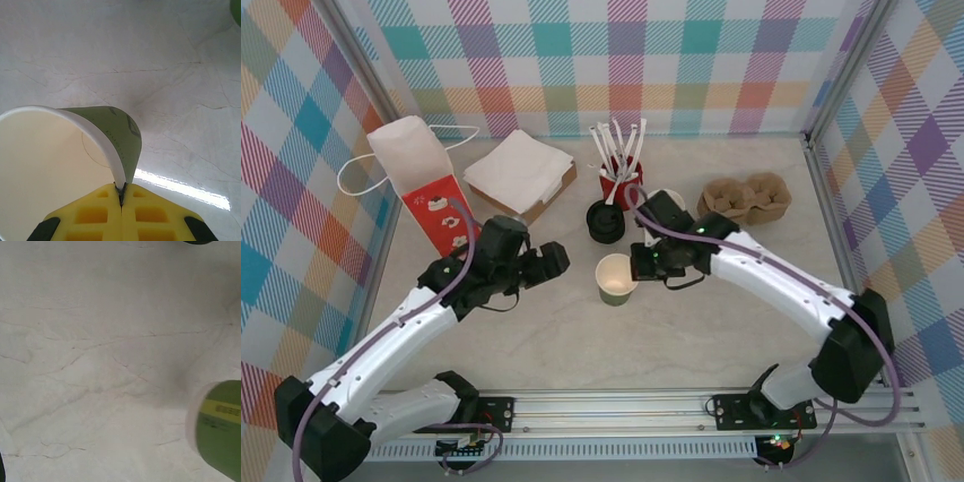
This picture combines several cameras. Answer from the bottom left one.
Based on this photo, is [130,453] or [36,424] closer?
[36,424]

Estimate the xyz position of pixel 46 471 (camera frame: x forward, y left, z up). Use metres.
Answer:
(0.260, 0.056, -0.083)

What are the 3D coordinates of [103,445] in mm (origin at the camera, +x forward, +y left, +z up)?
(280, 14, -69)

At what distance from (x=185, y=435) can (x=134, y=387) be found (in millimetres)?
72

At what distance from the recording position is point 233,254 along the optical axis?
0.340 meters

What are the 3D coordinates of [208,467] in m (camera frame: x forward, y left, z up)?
(0.330, -0.088, -0.105)

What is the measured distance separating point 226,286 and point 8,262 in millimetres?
214

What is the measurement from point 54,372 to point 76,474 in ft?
0.273

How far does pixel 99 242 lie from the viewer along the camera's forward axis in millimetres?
274

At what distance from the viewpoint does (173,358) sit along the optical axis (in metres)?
0.309

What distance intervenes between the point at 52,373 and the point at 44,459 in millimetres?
65

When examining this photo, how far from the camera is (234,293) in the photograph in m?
0.342

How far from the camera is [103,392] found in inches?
11.00

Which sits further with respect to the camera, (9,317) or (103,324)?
(103,324)

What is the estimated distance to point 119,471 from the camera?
28.7cm

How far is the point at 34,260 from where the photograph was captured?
0.824ft

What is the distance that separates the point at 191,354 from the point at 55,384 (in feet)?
0.435

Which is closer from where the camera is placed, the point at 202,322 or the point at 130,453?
the point at 130,453

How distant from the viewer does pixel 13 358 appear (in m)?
0.247

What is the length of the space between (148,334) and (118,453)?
10.6 centimetres

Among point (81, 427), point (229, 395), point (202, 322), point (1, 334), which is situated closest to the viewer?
point (229, 395)

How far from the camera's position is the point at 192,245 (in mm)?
316

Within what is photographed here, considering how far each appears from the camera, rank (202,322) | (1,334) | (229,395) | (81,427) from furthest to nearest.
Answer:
(202,322), (81,427), (1,334), (229,395)
